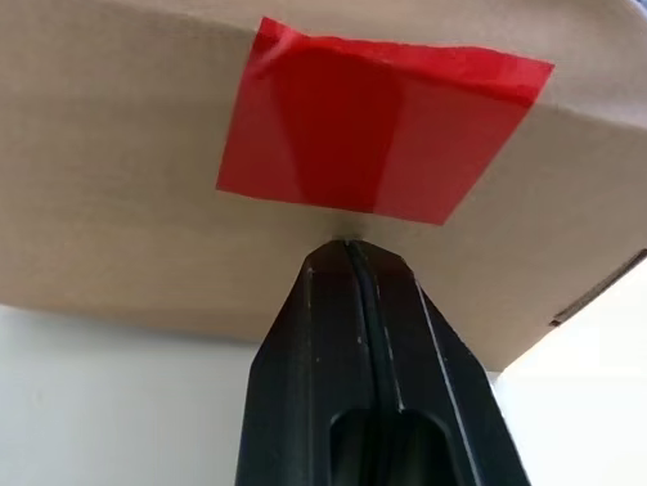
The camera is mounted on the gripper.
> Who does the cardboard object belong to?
Can't tell from the photo.
> quick q: the spot at (95,4) under 0.03 meters from the cam?
no
> Compare the spot at (401,40) with the spot at (100,297): which one is closer to the camera?
the spot at (401,40)
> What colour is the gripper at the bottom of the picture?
The gripper is black.
> Find the distance between the spot at (279,9) and the camera. Answer in meters.
0.066 meters
> depth of the red tape at (382,127)
Answer in meters.
0.073 meters
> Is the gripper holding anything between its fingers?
No, its fingers look closed and empty.
